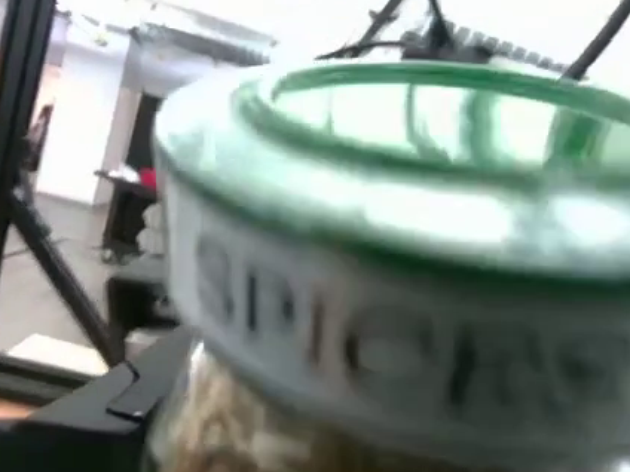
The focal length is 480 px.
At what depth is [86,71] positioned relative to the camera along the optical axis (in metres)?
4.463

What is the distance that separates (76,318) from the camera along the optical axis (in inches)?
20.28

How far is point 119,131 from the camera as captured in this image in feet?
14.882

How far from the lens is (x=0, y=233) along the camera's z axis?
49.6 centimetres

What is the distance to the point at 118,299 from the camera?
0.509 feet

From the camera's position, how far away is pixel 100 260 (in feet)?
12.651

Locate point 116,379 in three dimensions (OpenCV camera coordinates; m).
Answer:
(-0.029, 0.021, 0.068)

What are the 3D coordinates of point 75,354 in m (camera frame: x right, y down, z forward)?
(-0.341, 0.168, 0.659)

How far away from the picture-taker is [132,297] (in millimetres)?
157

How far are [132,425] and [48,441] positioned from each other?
19 millimetres

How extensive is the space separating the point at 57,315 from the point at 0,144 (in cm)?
260.6

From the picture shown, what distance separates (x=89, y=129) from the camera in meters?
4.518

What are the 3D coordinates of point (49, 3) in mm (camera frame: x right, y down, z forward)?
(-274, -240, 478)

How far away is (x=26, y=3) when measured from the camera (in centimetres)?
46.8
